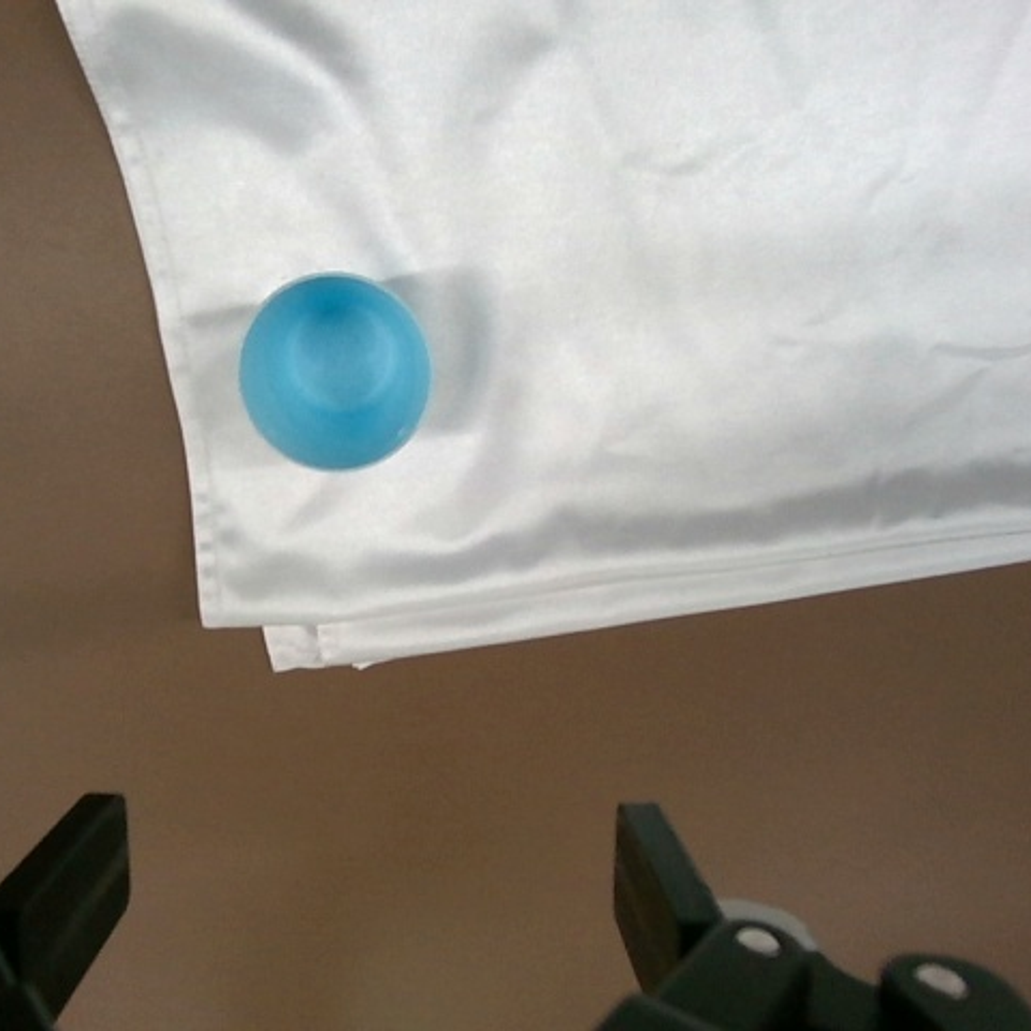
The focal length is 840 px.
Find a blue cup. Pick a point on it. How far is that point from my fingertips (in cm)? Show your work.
Where the fingertips would meet: pixel (373, 839), depth ≈ 16.4 cm
Blue cup: pixel (336, 374), depth ≈ 31.9 cm
Ahead = object depth - fingertip depth = 31.9 - 16.4 = 15.5 cm
Right of the fingertips ≈ -2.4 cm
Down from the fingertips ≈ -12.0 cm
Total distance = √(ahead² + right² + down²) = √(15.5² + (-2.4)² + (-12.0)²) = 19.7 cm
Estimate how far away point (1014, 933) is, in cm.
50.8
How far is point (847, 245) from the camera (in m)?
0.385
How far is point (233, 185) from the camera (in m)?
0.375
